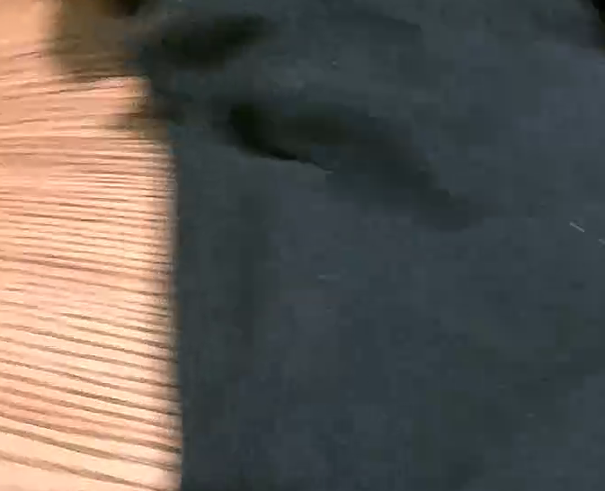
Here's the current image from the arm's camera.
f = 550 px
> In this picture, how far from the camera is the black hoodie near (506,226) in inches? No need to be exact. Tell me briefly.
6 inches.
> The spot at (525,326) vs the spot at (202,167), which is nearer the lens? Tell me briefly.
The spot at (525,326), it seems.
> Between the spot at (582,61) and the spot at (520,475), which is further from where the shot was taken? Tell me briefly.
It would be the spot at (582,61).
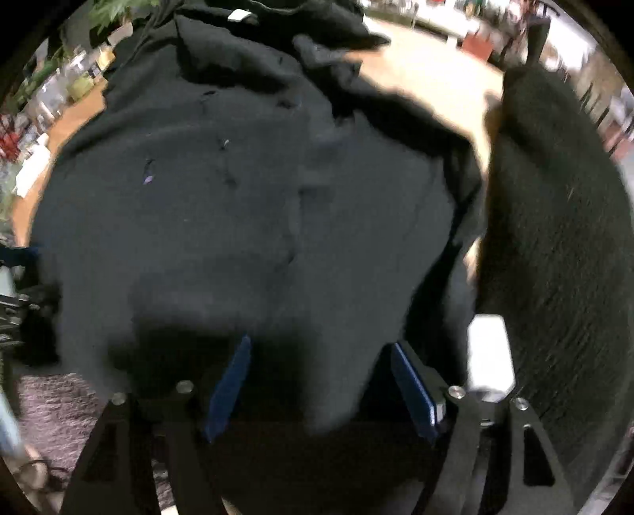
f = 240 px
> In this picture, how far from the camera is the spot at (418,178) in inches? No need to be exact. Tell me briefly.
5 inches.
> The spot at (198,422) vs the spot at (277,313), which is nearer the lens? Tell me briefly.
The spot at (198,422), it seems.
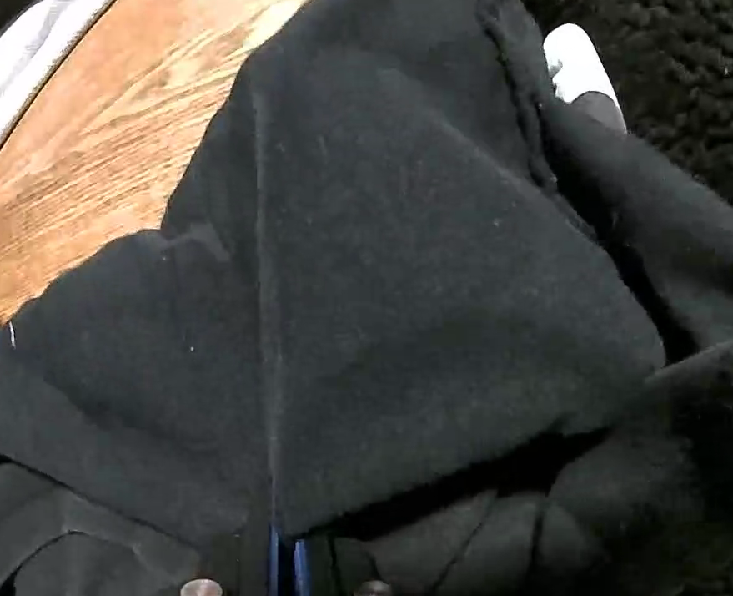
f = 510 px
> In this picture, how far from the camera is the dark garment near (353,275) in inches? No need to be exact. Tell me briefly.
5 inches.
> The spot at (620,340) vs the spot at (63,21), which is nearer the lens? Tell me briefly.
The spot at (620,340), it seems.
